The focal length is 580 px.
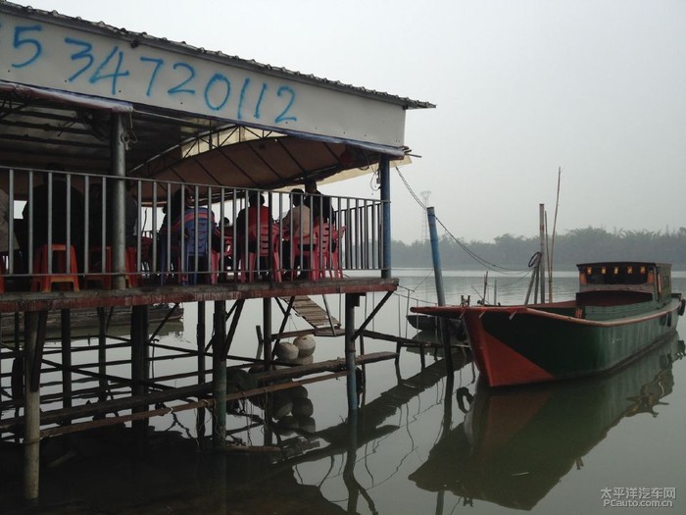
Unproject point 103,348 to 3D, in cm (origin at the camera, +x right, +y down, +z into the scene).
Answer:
(-436, 166, 1055)

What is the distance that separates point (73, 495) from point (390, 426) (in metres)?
5.15

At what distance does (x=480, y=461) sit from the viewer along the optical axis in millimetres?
8047

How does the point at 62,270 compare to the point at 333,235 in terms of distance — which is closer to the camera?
the point at 62,270

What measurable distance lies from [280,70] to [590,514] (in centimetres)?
609

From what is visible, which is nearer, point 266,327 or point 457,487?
point 457,487

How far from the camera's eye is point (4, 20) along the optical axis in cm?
501

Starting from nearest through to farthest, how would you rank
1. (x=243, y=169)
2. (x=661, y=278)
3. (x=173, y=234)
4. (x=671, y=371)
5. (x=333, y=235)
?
(x=173, y=234), (x=333, y=235), (x=243, y=169), (x=671, y=371), (x=661, y=278)

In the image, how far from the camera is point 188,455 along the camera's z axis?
298 inches

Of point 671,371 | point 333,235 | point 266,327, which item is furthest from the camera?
point 671,371

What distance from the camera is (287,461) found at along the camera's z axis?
25.2ft

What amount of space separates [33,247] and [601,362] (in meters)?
11.9

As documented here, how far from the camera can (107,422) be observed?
600cm

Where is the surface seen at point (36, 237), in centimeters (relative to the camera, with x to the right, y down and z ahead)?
(-298, -19, 564)

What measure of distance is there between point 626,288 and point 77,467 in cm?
1552

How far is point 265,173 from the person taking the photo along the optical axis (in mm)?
9602

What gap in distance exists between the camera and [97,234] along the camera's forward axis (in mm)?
6164

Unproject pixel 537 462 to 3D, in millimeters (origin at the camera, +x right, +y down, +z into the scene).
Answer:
(2662, 2802, 7930)

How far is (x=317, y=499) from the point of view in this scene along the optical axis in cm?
650

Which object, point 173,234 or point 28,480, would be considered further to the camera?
point 173,234

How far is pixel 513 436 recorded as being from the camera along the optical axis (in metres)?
9.23

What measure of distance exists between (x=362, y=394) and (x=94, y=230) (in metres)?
6.95

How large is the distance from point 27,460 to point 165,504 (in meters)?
1.39
